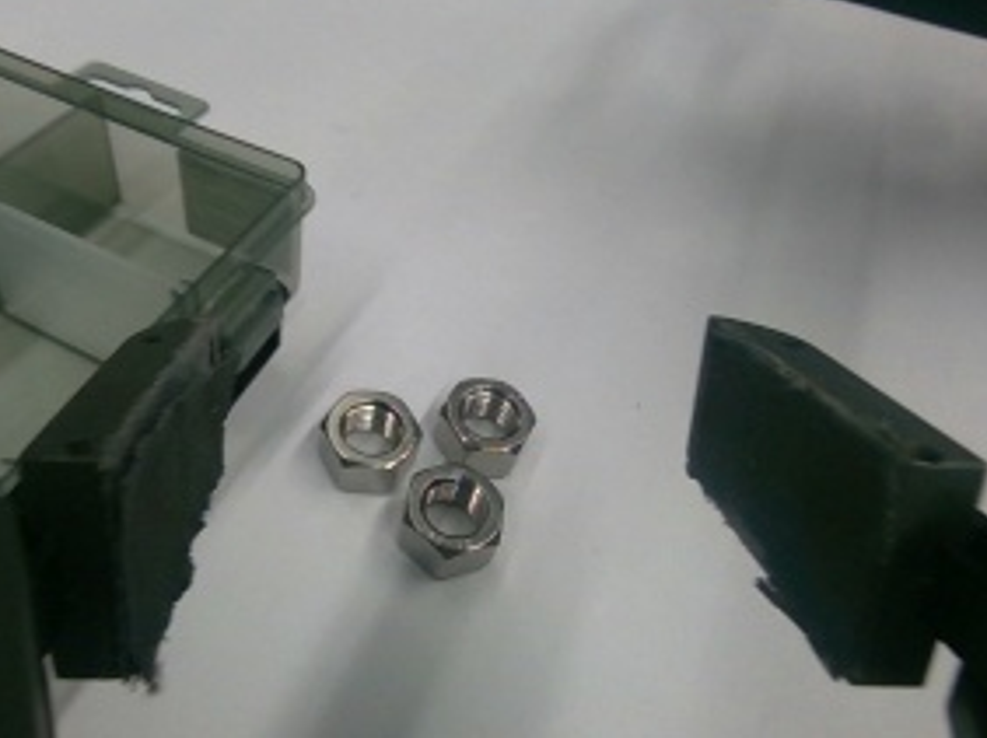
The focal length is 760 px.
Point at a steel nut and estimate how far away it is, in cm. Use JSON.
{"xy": [488, 417], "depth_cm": 18.8}
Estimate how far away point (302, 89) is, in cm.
28.8
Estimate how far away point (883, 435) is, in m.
0.07
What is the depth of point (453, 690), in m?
0.15
